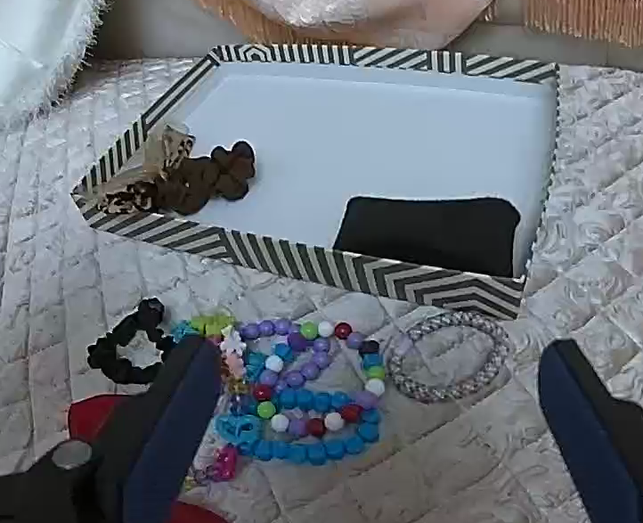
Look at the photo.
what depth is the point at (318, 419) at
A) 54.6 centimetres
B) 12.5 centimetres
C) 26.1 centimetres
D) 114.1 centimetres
C)
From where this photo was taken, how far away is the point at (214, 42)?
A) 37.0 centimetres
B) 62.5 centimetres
B)
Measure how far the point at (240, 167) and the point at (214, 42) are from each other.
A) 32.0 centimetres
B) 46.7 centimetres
A)
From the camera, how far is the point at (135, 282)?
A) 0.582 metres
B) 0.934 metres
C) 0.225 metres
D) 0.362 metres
D)
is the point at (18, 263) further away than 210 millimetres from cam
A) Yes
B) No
A)
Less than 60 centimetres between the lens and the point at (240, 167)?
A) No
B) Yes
B)
